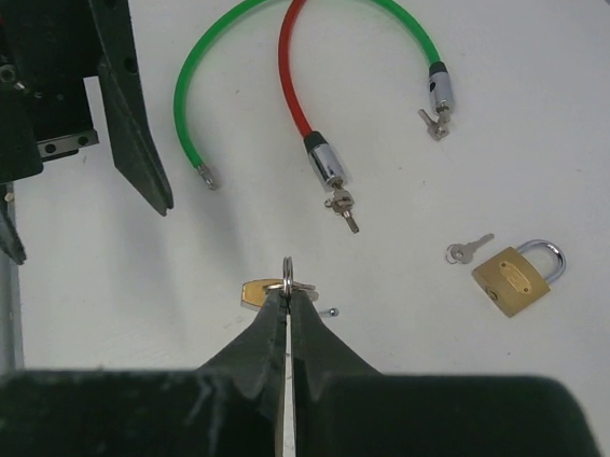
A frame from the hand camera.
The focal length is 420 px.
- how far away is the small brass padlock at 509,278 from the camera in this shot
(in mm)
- Roughly 343 millimeters
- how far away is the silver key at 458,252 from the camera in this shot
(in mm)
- Roughly 374 millimeters
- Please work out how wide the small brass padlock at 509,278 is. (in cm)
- Roughly 4.6 centimeters
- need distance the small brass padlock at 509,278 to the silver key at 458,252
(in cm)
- Roughly 4.8 centimeters
